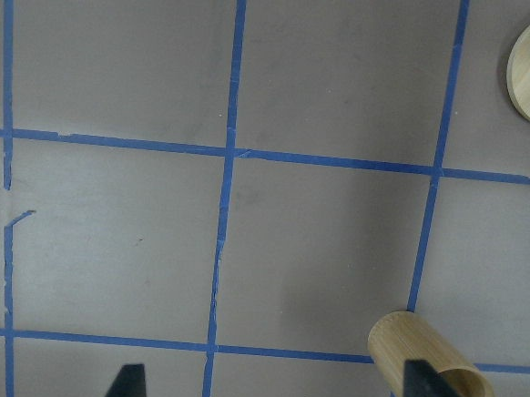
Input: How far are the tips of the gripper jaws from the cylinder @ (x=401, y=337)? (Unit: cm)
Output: ~35.5 centimetres
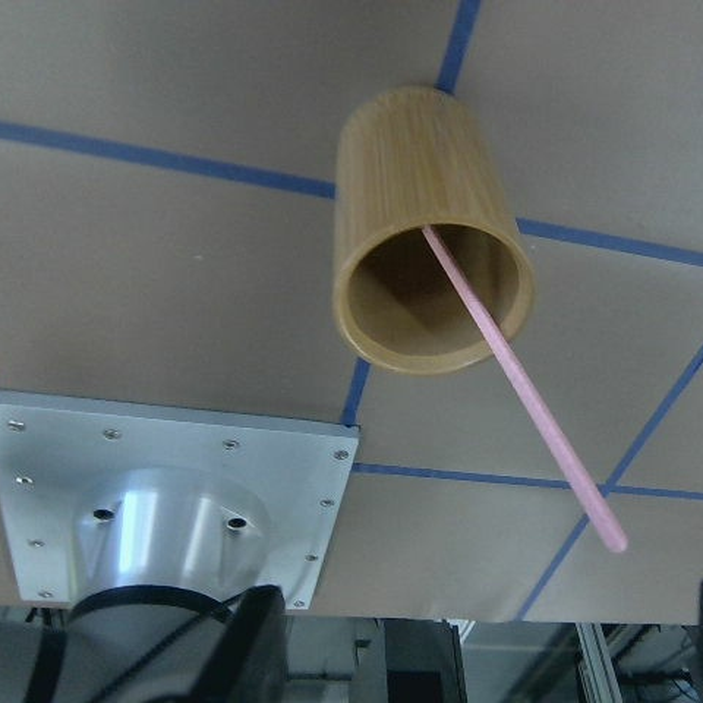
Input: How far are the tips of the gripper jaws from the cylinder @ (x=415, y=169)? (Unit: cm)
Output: ~17.7 centimetres
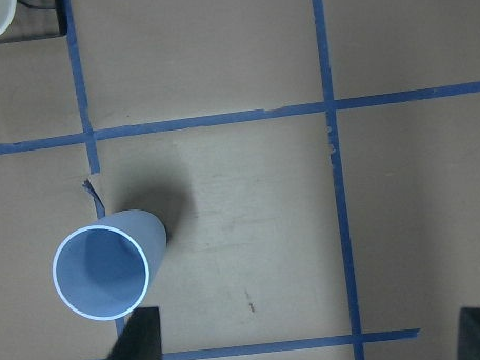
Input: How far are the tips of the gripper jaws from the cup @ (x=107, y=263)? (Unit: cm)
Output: ~35.5 centimetres
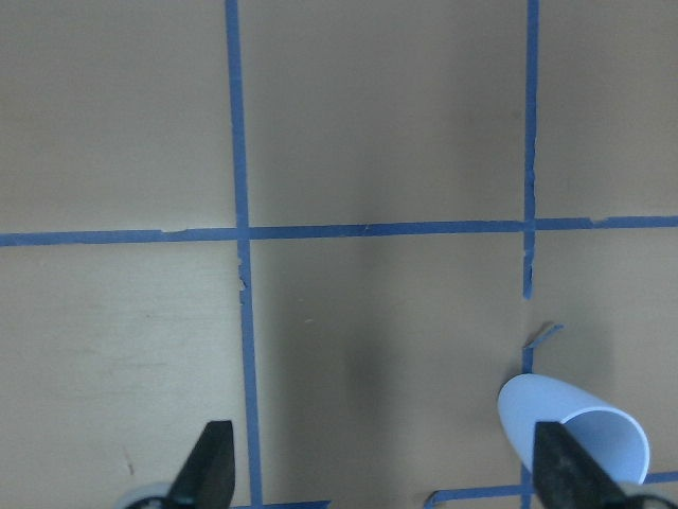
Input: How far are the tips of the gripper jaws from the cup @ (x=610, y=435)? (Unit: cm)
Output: ~28.7 centimetres
